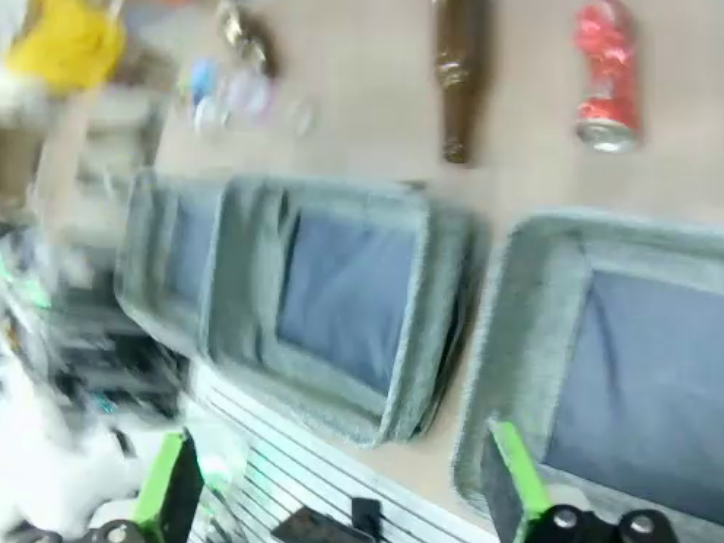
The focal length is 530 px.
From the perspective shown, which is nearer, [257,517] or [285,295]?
[285,295]

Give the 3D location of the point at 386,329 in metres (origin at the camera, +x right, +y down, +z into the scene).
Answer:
(0.024, 0.057, 0.528)

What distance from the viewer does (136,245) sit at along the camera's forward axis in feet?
2.784

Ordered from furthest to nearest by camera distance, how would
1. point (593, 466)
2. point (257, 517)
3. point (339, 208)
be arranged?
point (257, 517), point (339, 208), point (593, 466)

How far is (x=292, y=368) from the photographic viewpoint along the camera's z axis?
58.8 cm

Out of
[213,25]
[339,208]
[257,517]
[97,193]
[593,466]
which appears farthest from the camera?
[97,193]

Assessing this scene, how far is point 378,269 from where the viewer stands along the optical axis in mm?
547

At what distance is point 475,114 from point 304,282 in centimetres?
27.2

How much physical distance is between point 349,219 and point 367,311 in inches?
4.13

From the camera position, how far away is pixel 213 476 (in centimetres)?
89.9

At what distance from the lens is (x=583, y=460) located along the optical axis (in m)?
0.373

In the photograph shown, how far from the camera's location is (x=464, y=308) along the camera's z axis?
46.0 centimetres

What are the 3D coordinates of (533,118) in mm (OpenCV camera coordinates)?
(156, -139, 451)

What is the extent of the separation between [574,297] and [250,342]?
1.266 ft

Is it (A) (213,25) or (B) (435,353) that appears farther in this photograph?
(A) (213,25)

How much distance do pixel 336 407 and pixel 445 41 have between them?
0.366 m

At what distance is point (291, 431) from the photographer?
78.8 cm

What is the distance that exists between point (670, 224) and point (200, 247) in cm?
67.6

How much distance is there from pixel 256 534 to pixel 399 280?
55.6 cm

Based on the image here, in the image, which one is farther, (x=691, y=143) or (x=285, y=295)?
(x=285, y=295)

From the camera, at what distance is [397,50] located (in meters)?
0.578

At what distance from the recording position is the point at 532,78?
0.457m

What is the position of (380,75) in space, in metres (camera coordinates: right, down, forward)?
(0.023, -0.229, 0.592)
